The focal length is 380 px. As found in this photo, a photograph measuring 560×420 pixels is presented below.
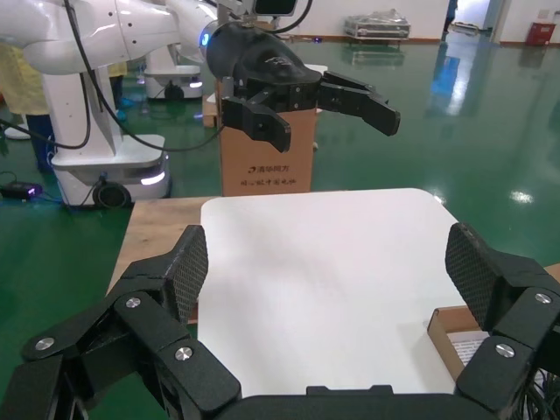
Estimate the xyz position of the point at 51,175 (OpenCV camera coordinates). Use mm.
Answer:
(-1503, -227, 2610)

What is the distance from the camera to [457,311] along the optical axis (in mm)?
565

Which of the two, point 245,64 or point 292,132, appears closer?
point 245,64

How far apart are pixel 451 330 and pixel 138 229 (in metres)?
1.64

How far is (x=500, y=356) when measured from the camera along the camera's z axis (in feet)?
0.25

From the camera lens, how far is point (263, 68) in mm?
361

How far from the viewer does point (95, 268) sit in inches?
70.11

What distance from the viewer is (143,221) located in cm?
196.9

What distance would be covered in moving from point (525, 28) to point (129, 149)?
27.842ft

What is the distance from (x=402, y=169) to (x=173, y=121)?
2084mm

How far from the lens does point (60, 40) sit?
0.54 metres

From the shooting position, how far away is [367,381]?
514 mm

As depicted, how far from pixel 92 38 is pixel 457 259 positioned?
1.838ft

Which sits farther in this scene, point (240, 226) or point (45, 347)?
point (240, 226)

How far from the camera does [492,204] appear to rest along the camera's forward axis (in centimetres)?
238.4

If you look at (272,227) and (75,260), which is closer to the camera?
(272,227)

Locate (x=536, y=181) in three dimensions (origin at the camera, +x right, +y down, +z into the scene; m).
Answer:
(1.852, -0.206, 2.617)
